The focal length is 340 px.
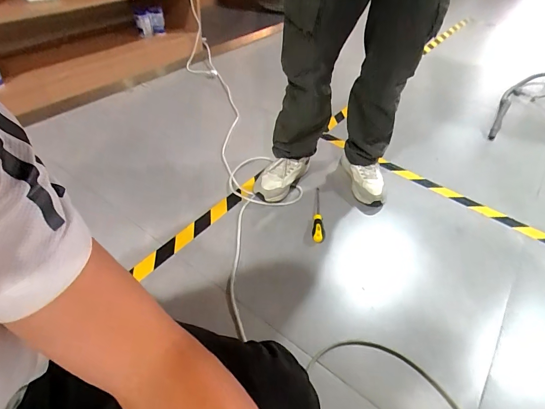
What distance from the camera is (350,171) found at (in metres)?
1.136

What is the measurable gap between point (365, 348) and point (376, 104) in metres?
0.677

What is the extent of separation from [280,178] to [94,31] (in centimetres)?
128.6

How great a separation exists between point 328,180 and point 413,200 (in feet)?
0.932

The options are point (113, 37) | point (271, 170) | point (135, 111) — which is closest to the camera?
point (271, 170)

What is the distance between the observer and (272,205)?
3.541ft

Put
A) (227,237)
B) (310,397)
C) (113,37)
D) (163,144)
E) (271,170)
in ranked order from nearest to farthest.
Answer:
(310,397), (227,237), (271,170), (163,144), (113,37)

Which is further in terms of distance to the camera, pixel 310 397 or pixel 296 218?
pixel 296 218

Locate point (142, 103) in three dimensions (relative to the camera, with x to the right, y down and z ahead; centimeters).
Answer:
(-56.3, -43.6, 147.1)

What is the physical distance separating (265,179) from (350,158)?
29.7cm

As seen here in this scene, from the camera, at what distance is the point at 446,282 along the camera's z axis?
0.946m

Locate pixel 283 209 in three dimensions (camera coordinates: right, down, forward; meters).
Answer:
(0.034, 0.017, 1.081)

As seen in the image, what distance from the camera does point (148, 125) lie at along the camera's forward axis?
1.343 meters

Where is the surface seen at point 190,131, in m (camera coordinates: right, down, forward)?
(-0.329, -0.294, 1.369)

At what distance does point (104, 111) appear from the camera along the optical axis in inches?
56.28

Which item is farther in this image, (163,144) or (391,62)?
(163,144)

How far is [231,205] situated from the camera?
108.7 cm

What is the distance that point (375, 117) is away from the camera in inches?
41.03

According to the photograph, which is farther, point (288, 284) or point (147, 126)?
point (147, 126)

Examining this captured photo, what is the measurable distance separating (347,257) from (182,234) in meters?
0.498

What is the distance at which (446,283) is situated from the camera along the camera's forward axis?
945mm

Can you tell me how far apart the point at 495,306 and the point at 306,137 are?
0.673 m

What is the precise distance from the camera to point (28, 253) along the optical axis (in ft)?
0.585
